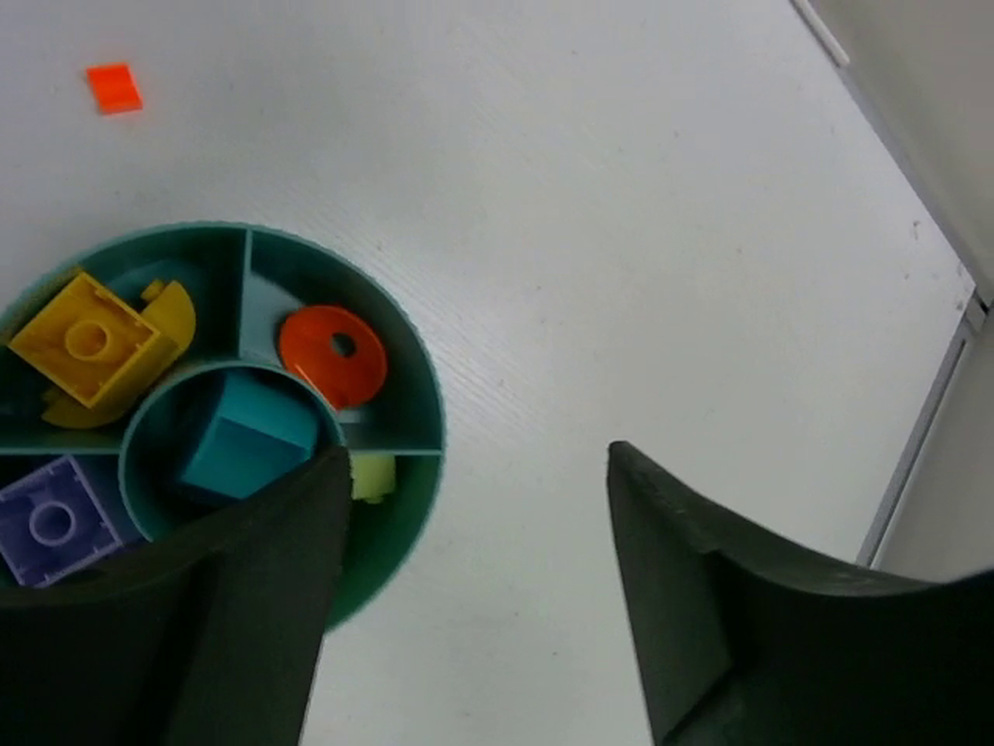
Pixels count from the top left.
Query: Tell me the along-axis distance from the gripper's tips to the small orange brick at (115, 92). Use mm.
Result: The small orange brick at (115, 92) is 172 mm ahead.
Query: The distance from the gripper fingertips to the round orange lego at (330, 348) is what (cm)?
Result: approx 14.0 cm
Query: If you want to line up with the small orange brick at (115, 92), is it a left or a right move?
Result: Easy: left.
